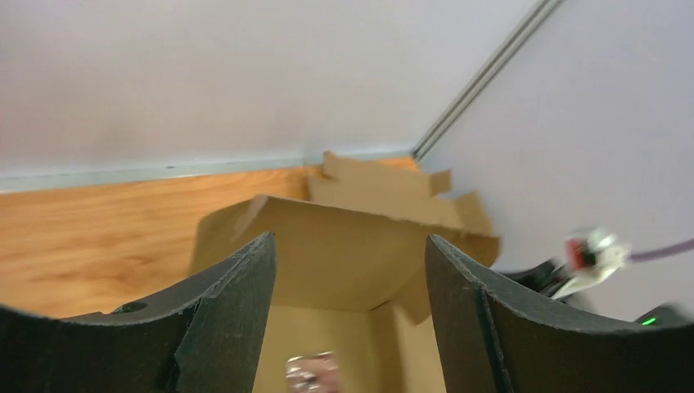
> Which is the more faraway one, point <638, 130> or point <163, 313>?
point <638, 130>
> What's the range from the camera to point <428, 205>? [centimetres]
about 85.2 centimeters
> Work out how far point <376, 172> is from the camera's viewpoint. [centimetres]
about 83.2 centimeters
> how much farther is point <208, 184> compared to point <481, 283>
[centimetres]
about 51.2 centimeters
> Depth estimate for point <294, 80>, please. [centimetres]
about 57.3 centimeters
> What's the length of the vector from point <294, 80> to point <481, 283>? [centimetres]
about 54.2 centimeters
